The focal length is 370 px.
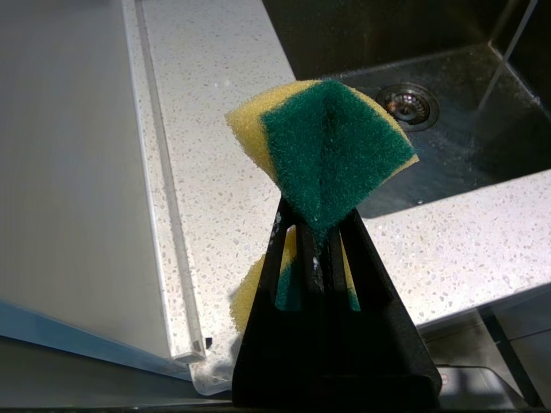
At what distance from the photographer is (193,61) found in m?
0.456

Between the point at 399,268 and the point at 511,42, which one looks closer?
the point at 399,268

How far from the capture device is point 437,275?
0.312 metres

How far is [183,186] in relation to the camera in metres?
0.366

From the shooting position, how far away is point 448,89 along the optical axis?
0.722 metres

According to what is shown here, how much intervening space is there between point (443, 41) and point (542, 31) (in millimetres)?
165

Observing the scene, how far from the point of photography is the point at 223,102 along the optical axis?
0.421 meters

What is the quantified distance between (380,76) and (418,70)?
3.21 inches

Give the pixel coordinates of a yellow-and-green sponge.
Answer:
(326, 155)

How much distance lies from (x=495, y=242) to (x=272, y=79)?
287 millimetres

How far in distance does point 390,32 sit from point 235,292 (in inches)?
23.30

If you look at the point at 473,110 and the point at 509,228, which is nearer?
the point at 509,228

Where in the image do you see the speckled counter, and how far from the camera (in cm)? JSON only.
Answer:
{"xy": [487, 241], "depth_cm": 32.4}

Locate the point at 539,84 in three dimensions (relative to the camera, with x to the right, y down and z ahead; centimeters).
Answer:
(49.4, -22.9, 69.5)

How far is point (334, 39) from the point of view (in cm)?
66.8

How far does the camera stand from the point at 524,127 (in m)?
0.674

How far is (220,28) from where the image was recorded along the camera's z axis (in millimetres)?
486

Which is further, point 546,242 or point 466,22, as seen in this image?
point 466,22

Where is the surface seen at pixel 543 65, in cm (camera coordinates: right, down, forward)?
(49.3, -26.0, 68.3)
